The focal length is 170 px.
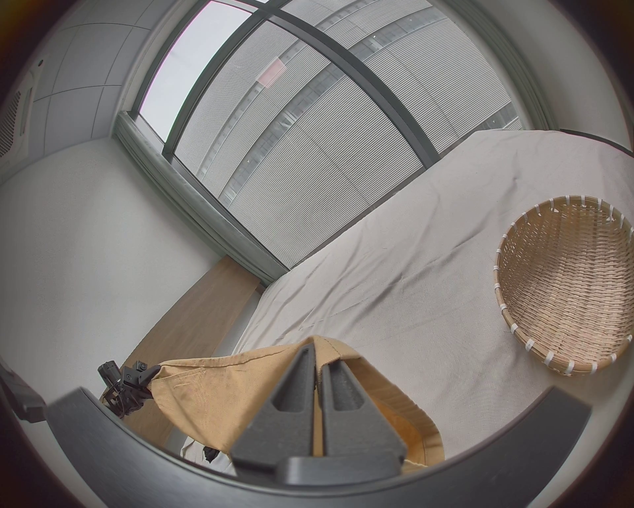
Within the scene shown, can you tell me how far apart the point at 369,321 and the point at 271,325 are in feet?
1.976

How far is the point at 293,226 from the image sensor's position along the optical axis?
1.354 m

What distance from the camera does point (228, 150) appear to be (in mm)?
1133

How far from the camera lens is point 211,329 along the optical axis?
0.965 metres

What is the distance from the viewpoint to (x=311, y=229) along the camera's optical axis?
4.391 feet

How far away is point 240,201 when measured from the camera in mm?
1338

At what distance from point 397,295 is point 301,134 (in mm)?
1142

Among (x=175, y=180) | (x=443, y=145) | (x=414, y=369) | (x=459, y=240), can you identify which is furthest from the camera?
(x=175, y=180)

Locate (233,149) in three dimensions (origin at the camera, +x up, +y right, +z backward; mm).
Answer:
(823, -647, -1125)

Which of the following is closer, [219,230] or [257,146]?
[257,146]

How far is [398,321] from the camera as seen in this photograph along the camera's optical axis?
0.348 m

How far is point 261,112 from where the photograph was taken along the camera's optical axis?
3.153ft

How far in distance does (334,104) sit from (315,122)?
0.174 meters

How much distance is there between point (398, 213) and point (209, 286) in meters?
1.313

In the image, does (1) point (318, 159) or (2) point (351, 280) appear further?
(1) point (318, 159)

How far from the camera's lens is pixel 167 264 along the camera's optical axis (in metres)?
1.006

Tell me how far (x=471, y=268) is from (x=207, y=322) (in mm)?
1330

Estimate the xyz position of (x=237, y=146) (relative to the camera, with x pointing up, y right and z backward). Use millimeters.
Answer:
(834, -606, -1105)

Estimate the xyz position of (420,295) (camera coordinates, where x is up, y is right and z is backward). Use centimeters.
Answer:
(-9.4, 24.1, -35.2)

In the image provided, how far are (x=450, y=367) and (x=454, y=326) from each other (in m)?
0.077

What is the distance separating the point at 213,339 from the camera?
3.070 ft

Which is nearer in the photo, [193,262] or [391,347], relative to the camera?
[391,347]

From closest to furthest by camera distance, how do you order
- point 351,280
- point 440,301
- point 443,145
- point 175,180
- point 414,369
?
point 414,369
point 440,301
point 351,280
point 443,145
point 175,180
